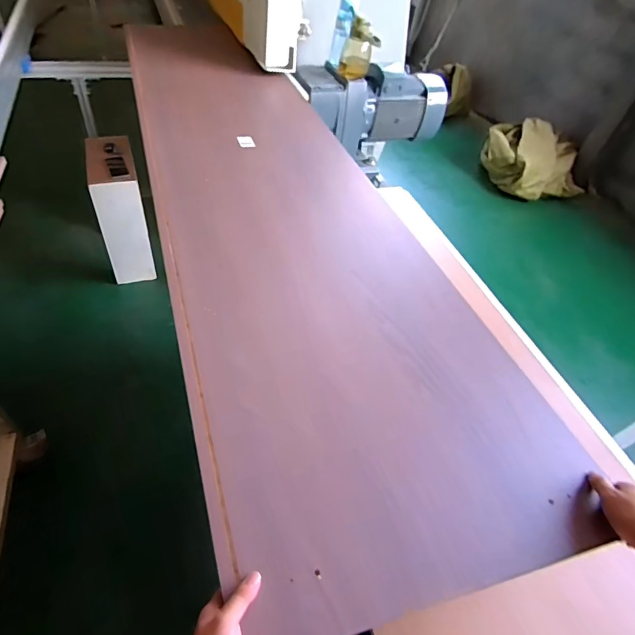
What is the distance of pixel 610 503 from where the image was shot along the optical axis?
1.800 ft

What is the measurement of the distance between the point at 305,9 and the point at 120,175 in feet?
3.18

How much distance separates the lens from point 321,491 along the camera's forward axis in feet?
1.79

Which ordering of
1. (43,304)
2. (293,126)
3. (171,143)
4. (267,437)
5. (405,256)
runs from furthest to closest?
(43,304), (293,126), (171,143), (405,256), (267,437)

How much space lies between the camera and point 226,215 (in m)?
0.94

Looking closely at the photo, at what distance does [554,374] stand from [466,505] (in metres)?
0.54

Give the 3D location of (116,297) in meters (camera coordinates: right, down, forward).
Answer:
(-1.028, -0.096, 2.021)

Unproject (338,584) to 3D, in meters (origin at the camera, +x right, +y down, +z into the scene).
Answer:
(0.024, 0.314, 0.464)

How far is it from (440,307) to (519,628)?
52.1 cm

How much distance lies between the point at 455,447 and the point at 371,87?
158.5 centimetres

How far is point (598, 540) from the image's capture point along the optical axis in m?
0.56

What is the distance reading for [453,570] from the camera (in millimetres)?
499

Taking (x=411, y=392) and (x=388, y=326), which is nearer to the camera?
(x=411, y=392)

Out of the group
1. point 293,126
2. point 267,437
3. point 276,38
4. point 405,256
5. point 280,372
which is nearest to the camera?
point 267,437

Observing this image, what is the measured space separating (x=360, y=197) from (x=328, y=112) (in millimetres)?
770

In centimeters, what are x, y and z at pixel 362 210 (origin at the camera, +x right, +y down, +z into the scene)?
(10.1, -24.9, 102.7)

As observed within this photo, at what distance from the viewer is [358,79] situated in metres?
1.69

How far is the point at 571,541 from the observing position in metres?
0.55

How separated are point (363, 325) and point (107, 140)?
1701 mm

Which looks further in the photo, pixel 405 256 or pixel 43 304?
pixel 43 304

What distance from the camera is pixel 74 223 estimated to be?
83.01 inches

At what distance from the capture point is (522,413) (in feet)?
2.18

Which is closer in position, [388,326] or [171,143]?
[388,326]
